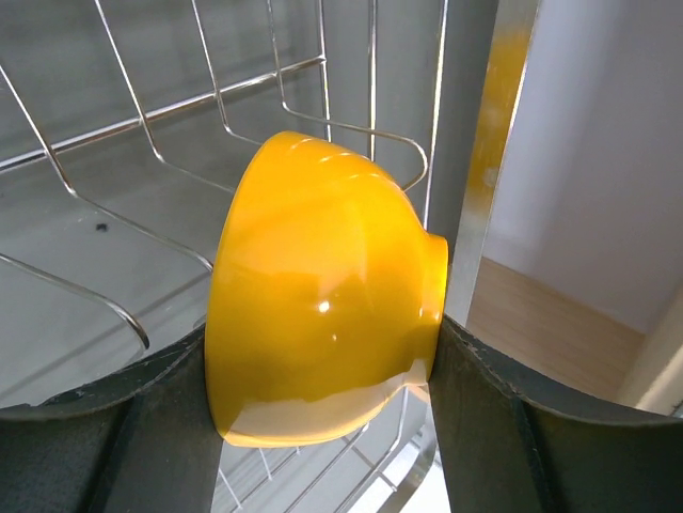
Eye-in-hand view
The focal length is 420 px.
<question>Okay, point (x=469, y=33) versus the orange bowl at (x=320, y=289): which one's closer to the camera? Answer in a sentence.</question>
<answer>For point (x=469, y=33) versus the orange bowl at (x=320, y=289), closer to the camera is the orange bowl at (x=320, y=289).</answer>
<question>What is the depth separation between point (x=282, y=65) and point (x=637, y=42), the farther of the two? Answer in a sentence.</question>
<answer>The offset in depth of point (x=637, y=42) relative to point (x=282, y=65) is 11.4cm.</answer>
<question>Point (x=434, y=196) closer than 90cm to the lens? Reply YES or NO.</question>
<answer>YES</answer>
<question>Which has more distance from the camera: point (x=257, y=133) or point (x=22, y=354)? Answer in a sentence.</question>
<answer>Depth comparison of point (x=22, y=354) and point (x=257, y=133): the farther is point (x=257, y=133).</answer>
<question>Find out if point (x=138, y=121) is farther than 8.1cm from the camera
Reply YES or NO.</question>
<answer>YES</answer>
